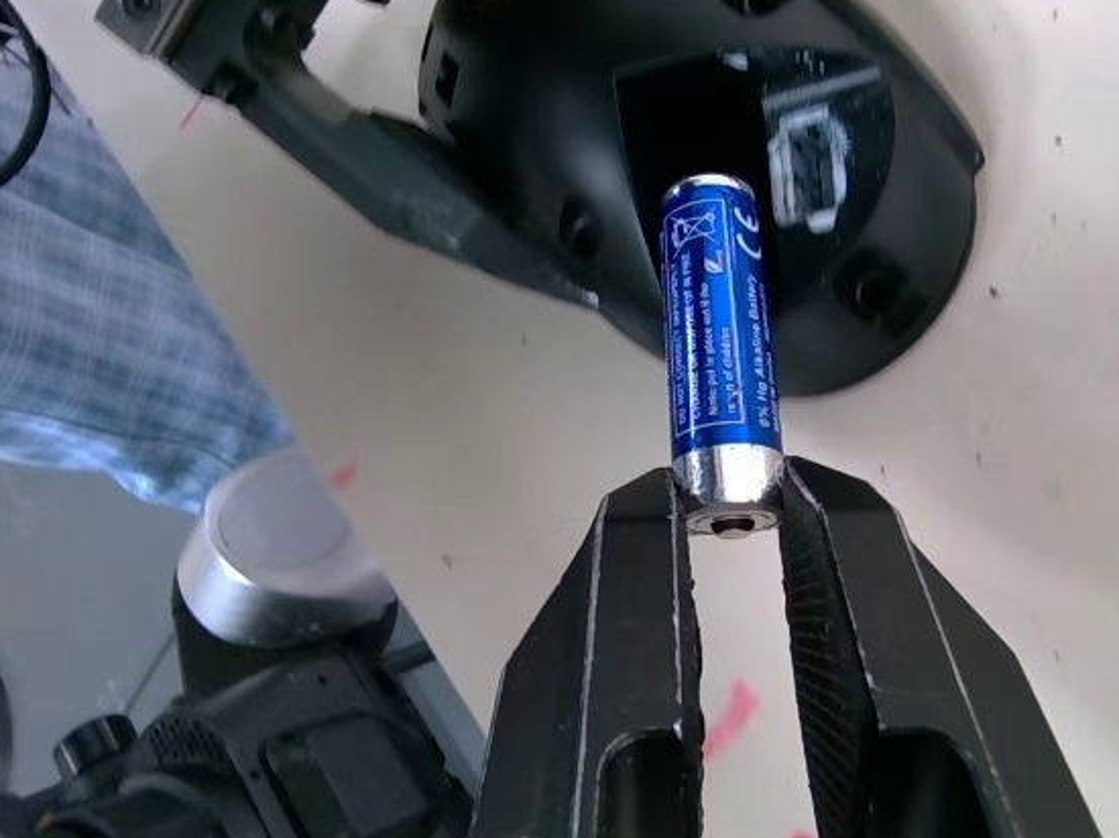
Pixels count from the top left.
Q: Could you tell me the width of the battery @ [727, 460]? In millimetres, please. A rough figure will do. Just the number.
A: 14
